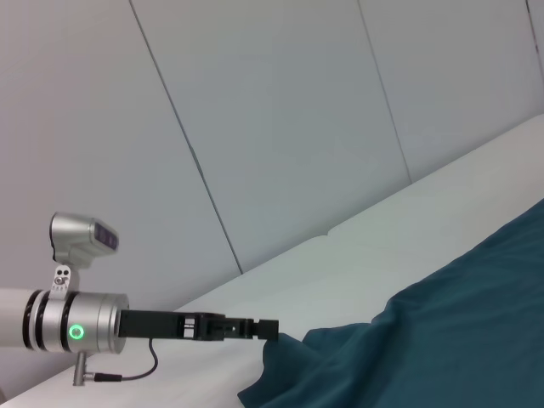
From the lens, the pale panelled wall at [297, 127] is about 884 millimeters away.
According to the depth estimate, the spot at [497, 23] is 1022 millimeters from the camera.
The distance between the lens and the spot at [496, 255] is 597 millimeters.
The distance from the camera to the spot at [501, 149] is 972 millimeters.
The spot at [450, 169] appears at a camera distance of 976 millimeters.
